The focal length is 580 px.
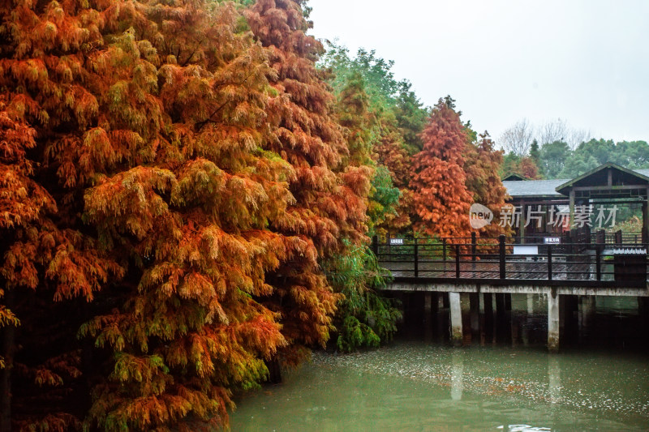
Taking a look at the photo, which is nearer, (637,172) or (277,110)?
(277,110)

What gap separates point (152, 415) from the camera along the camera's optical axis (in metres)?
7.04

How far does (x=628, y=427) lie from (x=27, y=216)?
8645mm

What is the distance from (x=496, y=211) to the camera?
2473cm

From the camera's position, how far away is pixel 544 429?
878 cm

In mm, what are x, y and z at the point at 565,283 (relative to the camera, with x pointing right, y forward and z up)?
(5476, 13234, -1528)

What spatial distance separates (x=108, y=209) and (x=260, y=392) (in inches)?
230

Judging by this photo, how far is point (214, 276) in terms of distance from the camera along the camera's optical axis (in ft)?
23.3

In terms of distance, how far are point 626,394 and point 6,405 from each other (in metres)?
9.73

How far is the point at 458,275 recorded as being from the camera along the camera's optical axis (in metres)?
14.4

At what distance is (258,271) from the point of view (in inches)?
324

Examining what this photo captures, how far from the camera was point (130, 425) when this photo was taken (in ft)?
23.9

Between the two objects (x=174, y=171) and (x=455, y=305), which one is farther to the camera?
(x=455, y=305)

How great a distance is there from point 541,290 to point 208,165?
30.8ft

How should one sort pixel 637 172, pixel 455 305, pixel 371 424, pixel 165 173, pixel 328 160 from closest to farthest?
pixel 165 173 < pixel 371 424 < pixel 328 160 < pixel 455 305 < pixel 637 172

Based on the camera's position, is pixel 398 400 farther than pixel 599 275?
No

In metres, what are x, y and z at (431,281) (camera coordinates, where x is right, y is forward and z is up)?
(2.70, 14.77, -1.66)

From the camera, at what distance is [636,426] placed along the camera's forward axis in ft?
28.5

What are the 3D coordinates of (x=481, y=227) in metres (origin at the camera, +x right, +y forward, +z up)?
(6.44, 23.94, -0.47)

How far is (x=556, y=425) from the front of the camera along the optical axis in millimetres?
8891

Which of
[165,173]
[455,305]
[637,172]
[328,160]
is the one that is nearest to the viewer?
[165,173]

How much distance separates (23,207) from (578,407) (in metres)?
8.88

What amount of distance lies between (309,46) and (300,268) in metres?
4.89
